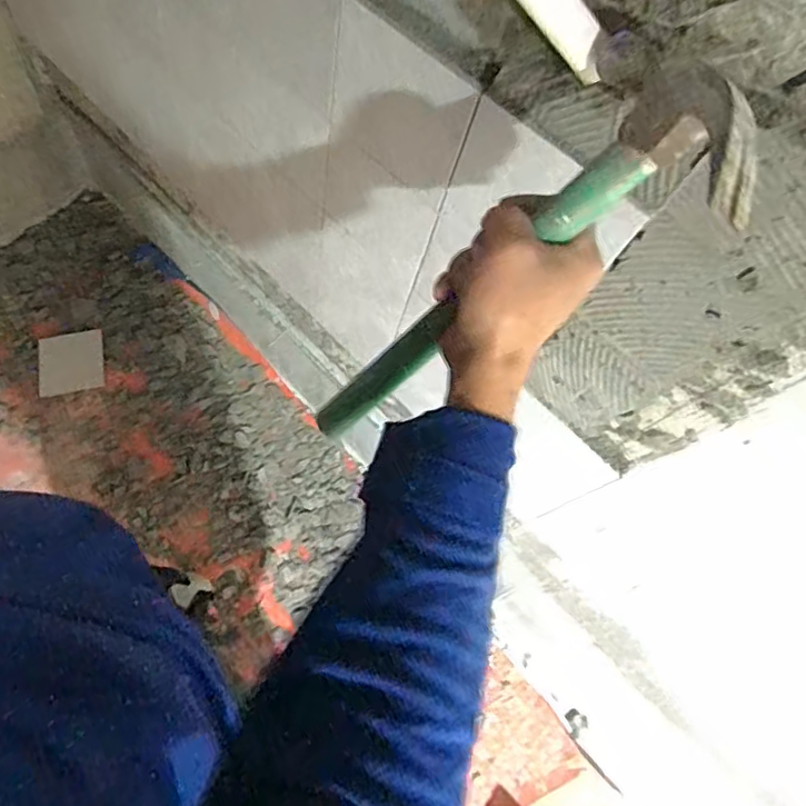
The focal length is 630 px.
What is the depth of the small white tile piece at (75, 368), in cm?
152.0
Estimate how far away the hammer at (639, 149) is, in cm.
37.8
